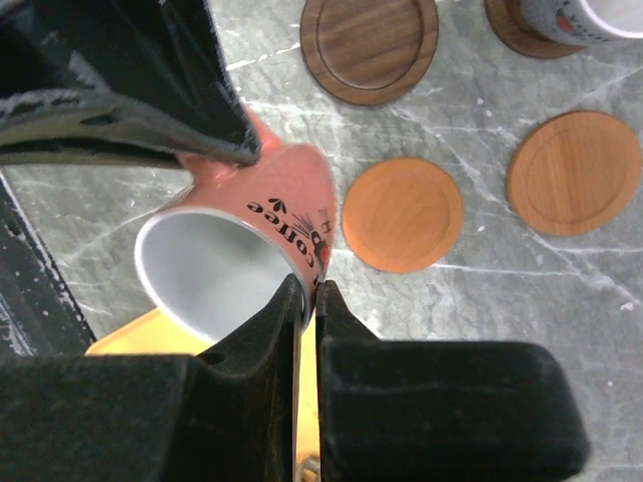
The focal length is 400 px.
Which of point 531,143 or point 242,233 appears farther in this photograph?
point 531,143

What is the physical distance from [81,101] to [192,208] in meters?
0.05

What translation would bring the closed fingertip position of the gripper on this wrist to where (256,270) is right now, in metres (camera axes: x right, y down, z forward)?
(-0.031, -0.002, 0.037)

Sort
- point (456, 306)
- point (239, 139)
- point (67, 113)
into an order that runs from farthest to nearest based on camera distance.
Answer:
1. point (456, 306)
2. point (239, 139)
3. point (67, 113)

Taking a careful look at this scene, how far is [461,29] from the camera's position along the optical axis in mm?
257

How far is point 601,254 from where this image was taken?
0.30m

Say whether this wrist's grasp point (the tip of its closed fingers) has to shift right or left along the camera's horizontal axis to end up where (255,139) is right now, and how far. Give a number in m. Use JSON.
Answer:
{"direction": "left", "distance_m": 0.024}

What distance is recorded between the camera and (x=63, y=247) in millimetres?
327

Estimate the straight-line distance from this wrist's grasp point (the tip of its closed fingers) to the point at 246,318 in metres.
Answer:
0.04

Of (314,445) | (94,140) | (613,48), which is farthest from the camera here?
(314,445)

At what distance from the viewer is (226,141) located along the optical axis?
12.9 cm

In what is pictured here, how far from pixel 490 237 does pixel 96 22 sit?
11.09 inches

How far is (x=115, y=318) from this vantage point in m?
0.35

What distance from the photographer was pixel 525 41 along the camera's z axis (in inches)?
9.90

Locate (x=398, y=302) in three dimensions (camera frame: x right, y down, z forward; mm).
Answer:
(57, 53, 327)

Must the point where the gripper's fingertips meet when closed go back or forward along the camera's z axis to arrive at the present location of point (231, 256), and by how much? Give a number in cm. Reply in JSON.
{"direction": "forward", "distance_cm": 3.3}

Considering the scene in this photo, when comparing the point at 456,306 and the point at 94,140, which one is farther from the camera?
the point at 456,306

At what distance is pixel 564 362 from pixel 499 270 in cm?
10.8

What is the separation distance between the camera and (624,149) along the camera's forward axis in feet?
0.89

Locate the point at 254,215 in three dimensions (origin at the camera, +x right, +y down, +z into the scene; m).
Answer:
(-0.024, -0.007, 0.128)

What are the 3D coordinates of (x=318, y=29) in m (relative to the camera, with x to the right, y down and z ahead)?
(-0.007, -0.137, 0.257)

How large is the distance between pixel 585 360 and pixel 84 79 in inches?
15.61

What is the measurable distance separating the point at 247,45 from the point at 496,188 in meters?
0.20

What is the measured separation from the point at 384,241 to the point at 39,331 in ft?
1.05

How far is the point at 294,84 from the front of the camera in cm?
27.5

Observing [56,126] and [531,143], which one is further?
[531,143]

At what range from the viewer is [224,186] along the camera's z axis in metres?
0.14
